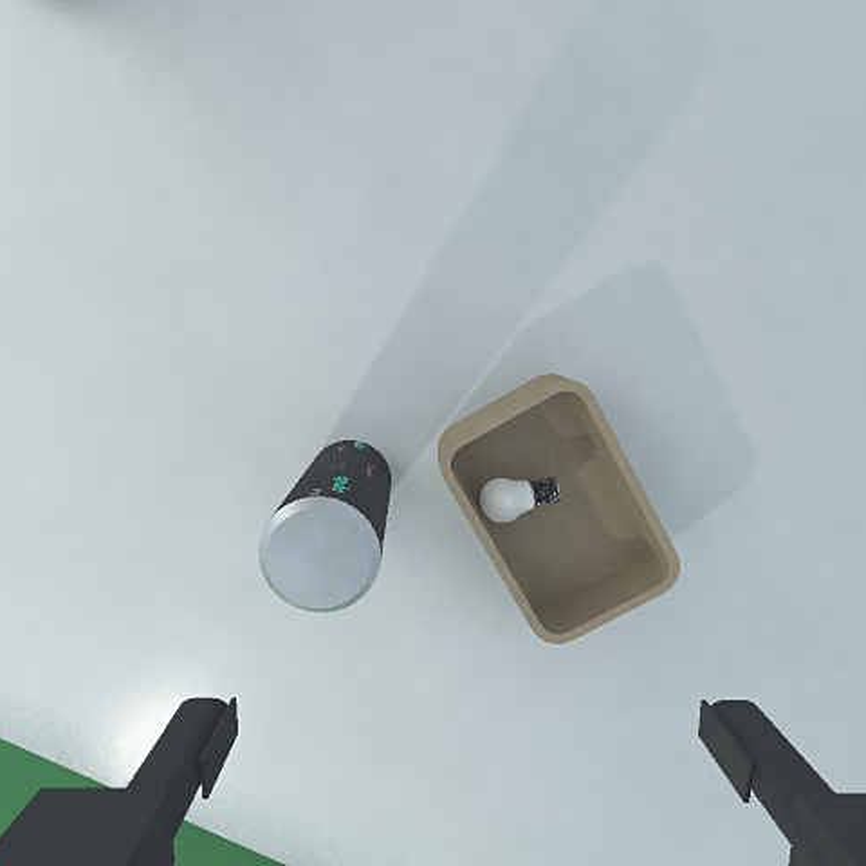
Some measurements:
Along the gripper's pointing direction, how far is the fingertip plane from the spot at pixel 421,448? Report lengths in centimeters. 24.8 centimetres
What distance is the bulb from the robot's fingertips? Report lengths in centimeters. 22.7 centimetres
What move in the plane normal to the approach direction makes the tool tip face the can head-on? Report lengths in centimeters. 5.0 centimetres left / 0.6 centimetres up
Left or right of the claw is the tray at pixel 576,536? right
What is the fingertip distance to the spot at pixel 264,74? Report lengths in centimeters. 35.3 centimetres
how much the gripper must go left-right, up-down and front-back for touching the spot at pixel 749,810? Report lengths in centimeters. 22.8 centimetres right / 25.5 centimetres down / 25.6 centimetres forward
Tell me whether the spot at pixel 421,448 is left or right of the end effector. left
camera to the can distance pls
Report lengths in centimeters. 24.8 centimetres
